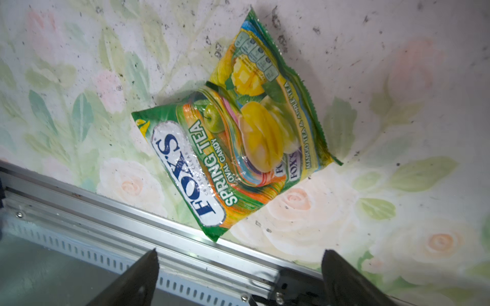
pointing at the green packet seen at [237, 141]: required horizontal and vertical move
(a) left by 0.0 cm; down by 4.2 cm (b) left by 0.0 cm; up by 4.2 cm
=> b
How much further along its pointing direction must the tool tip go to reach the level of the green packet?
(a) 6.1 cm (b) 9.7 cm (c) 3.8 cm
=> a
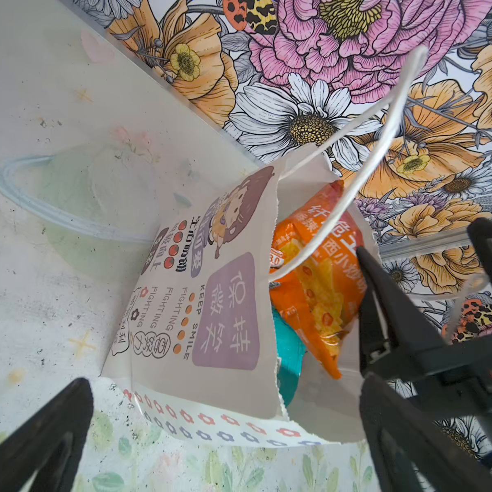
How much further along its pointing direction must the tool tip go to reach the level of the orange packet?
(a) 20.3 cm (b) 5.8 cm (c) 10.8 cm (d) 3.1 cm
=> c
